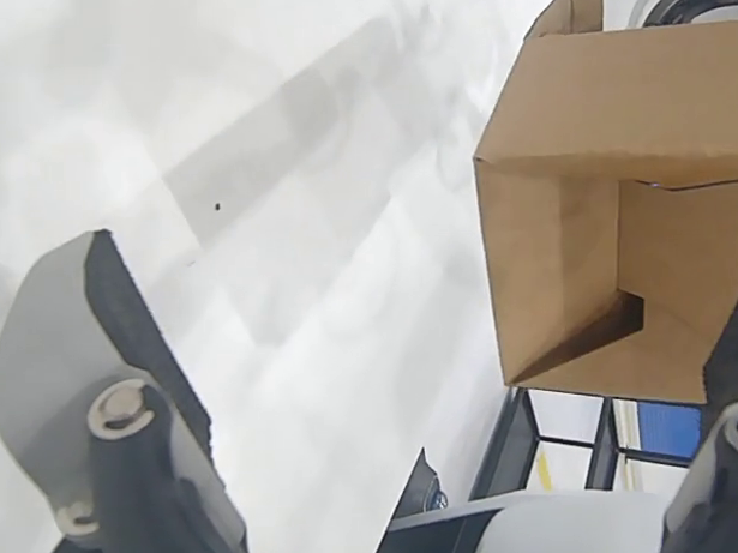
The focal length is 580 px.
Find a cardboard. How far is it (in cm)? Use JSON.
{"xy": [654, 166], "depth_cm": 12.3}
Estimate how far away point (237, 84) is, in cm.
21.7
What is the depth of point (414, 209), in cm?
36.0
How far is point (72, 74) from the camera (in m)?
0.158
